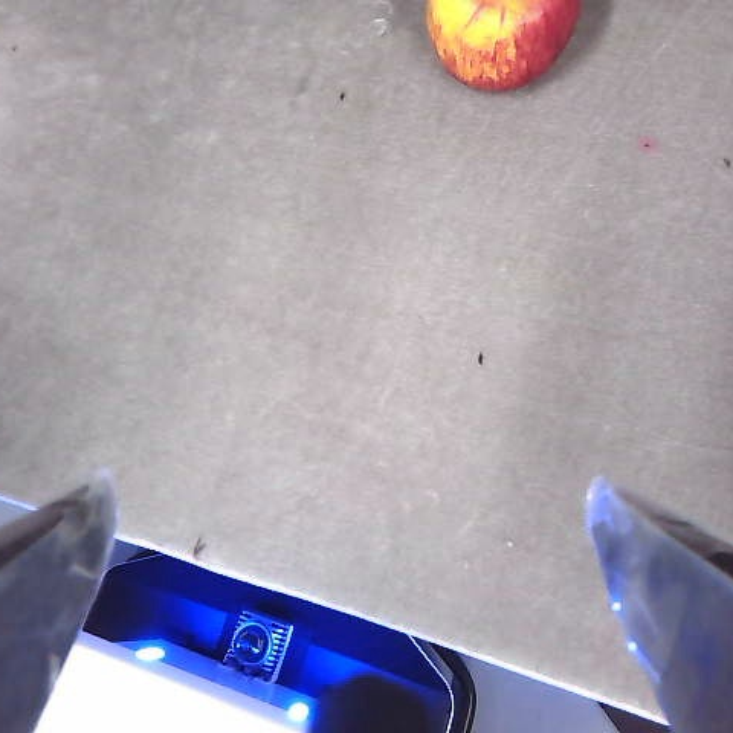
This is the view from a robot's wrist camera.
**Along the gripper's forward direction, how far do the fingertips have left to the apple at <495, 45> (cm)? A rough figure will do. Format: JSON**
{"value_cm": 22}

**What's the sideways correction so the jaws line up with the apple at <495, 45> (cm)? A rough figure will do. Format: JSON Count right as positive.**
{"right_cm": 6}

